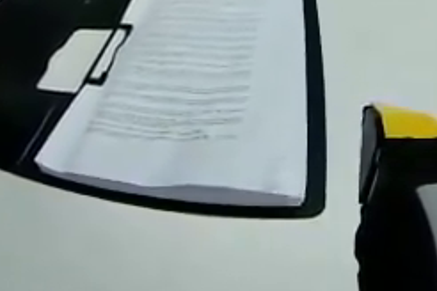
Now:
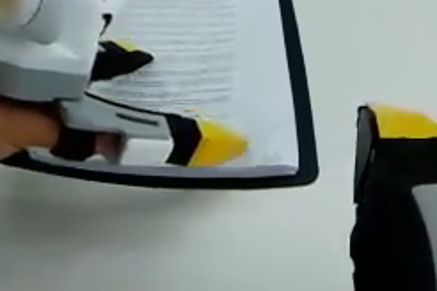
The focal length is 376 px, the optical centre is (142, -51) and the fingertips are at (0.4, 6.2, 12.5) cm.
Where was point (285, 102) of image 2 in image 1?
[298, 126]
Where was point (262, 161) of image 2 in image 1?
[270, 190]
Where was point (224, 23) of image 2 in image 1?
[245, 38]
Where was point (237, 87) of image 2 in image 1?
[251, 108]
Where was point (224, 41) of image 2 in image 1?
[243, 58]
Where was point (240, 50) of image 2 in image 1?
[259, 68]
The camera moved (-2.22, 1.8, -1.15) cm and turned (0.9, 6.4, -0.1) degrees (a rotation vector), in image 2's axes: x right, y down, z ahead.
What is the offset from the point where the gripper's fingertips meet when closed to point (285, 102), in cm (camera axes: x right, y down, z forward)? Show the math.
Match in image 1: (298, 126)
Lens distortion: too large to triangulate
Estimated depth ≈ 26.8 cm
Right of the camera ≈ 11.4 cm
Down from the camera ≈ 12.2 cm
Offset = (right, down, depth) - fingertips = (11.4, 12.2, 26.8) - (0.4, 6.2, 12.5) = (11.0, 6.0, 14.3) cm
Is that point where the fingertips would close? no
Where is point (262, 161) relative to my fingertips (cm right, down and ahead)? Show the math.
Match in image 1: (270, 190)
Lens distortion: too large to triangulate
Estimated depth ≈ 22.2 cm
Right of the camera ≈ 8.3 cm
Down from the camera ≈ 14.8 cm
Offset = (right, down, depth) - fingertips = (8.3, 14.8, 22.2) - (0.4, 6.2, 12.5) = (7.9, 8.6, 9.7) cm
Is that point where the fingertips would close? no
